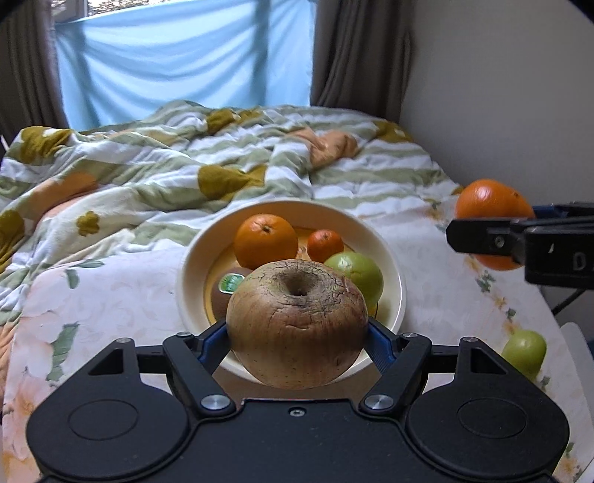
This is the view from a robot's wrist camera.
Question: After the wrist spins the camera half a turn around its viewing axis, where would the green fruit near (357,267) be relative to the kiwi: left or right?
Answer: left

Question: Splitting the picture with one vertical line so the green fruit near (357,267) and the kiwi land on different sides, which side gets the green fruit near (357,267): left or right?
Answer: right

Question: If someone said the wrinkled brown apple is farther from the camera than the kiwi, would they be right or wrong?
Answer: wrong

